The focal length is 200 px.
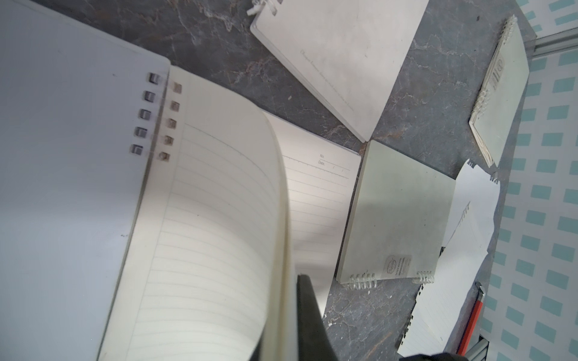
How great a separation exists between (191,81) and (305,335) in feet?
0.466

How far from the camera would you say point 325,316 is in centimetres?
22.2

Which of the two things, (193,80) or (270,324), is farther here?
(193,80)

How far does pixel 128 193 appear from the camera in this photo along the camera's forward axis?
11.9 centimetres

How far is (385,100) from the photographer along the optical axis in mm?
227

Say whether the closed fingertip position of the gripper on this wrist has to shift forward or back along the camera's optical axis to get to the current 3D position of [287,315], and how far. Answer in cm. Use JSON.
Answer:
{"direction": "back", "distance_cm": 2.6}

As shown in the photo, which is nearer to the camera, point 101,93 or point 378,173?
point 101,93

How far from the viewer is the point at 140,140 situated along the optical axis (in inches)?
4.69

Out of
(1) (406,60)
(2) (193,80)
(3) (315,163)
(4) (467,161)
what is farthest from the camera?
(4) (467,161)

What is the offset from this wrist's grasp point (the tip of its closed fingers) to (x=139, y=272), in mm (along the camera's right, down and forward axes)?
(-95, 6, 30)

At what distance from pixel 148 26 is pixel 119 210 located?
10.3 centimetres

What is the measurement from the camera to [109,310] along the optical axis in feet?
0.398

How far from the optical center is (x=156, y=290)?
0.430 ft

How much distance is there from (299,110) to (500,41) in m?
0.440

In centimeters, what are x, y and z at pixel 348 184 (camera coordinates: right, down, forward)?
(6.0, 0.9, 21.5)

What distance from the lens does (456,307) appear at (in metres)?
0.395

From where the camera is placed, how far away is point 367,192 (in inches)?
9.08

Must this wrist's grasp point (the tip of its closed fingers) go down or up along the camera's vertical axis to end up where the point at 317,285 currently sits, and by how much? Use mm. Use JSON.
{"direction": "down", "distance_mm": 57}

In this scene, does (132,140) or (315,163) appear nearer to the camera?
(132,140)

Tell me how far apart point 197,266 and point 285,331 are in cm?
10.3

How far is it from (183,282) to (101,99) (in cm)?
11.5

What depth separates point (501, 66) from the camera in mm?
360

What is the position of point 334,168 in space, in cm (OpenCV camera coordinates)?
(4.3, -0.7, 20.3)

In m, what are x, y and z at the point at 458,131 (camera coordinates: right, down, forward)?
(0.267, -0.065, 0.324)

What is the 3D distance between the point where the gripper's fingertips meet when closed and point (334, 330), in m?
0.189

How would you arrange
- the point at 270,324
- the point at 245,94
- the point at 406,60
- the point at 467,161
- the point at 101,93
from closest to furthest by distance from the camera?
1. the point at 270,324
2. the point at 101,93
3. the point at 245,94
4. the point at 406,60
5. the point at 467,161

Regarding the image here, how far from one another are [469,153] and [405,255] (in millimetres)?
223
